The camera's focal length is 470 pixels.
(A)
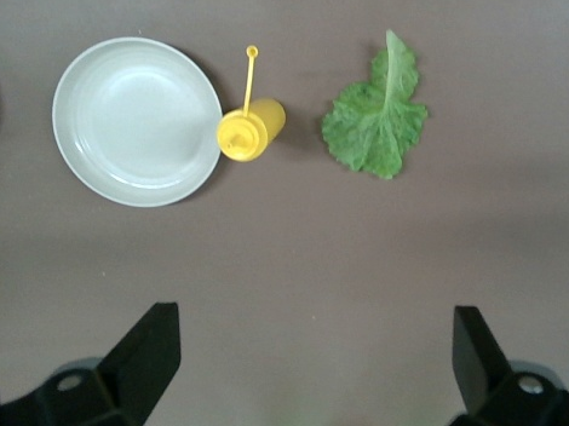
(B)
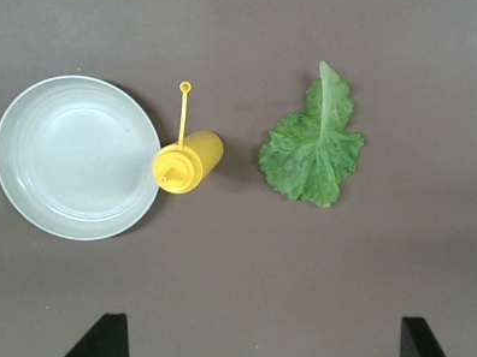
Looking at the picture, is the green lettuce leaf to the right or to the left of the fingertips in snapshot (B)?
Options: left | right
right
